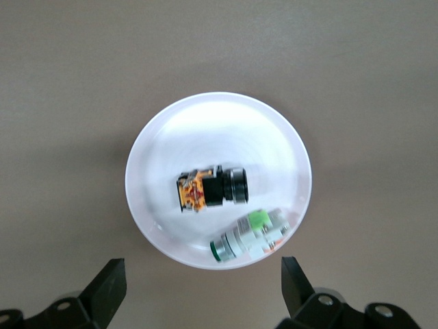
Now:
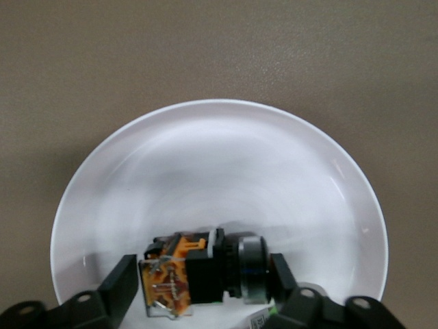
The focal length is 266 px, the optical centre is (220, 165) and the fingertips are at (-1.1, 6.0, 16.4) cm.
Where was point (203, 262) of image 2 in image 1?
[211, 180]
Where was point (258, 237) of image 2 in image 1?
[241, 168]
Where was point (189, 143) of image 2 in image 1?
[200, 117]
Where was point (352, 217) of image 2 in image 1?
[294, 159]
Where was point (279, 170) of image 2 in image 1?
[253, 132]
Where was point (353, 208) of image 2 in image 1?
[294, 154]
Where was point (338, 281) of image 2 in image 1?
[287, 195]
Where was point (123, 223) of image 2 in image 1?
[162, 165]
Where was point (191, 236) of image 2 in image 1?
[203, 170]
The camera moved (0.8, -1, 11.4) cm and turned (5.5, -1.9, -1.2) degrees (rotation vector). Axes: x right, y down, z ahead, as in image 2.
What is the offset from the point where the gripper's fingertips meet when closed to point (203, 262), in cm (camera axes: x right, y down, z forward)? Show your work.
Same point in image 1: (211, 180)
Lens distortion: small
Without the rotation = (211, 180) rotated by (-5.5, 1.9, 1.2) degrees = (219, 206)
Parallax in y = 206 − 262 = -56 px
Pixels from centre = 206 − 165 = 41 px
Depth = (focal length × move down − pixels from centre × move ahead) / parallax = (266 × (-1) − 41 × 11.4) / (-56) = (-266 − 467.4) / (-56) = -733.4 / (-56) = 13.1 cm
Right of the camera = (x − centre x) × depth / focal length = (203 − 220) × 13.1 / 266 = -0.8 cm
Down from the camera = (y − centre y) × depth / focal length = (262 − 165) × 13.1 / 266 = 4.8 cm
Offset = (right, down, depth) − fingertips = (-0.8, 4.8, 13.1) − (-1.1, 6.0, 16.4) = (0.3, -1.2, -3.3) cm
Between the fingers? maybe
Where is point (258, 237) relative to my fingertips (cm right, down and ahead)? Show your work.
Same point in image 1: (241, 168)
Lens distortion: small
Without the rotation = (241, 168) rotated by (-5.5, 1.9, 1.2) degrees = (250, 194)
Parallax in y = 194 − 237 = -43 px
Pixels from centre = 194 − 165 = 29 px
Depth = (focal length × move down − pixels from centre × move ahead) / parallax = (266 × (-1) − 29 × 11.4) / (-43) = (-266 − 330.6) / (-43) = -596.6 / (-43) = 13.9 cm
Right of the camera = (x − centre x) × depth / focal length = (258 − 220) × 13.9 / 266 = 2.0 cm
Down from the camera = (y − centre y) × depth / focal length = (237 − 165) × 13.9 / 266 = 3.8 cm
Offset = (right, down, depth) − fingertips = (2.0, 3.8, 13.9) − (-1.1, 6.0, 16.4) = (3.1, -2.2, -2.5) cm
Between the fingers? no
